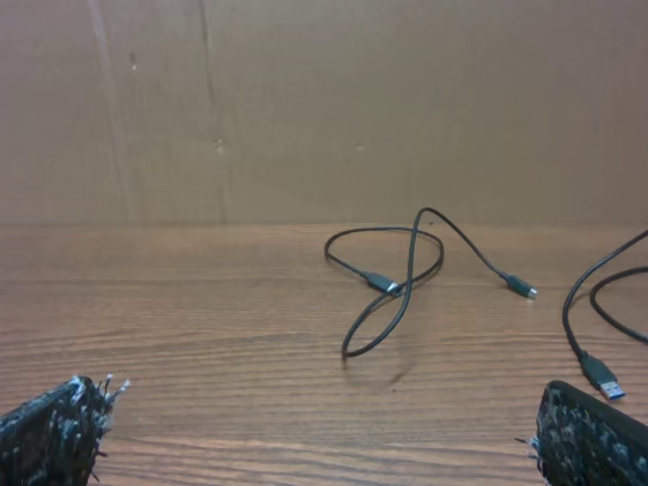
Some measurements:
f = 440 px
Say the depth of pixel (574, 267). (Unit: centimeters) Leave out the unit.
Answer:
50.6
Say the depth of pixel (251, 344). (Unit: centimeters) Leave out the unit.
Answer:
39.8
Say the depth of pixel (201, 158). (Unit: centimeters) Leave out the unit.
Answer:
61.1
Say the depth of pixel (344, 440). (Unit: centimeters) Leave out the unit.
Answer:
30.2
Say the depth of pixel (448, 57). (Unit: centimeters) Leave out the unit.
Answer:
53.8
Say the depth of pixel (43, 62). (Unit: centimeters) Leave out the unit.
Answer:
56.8
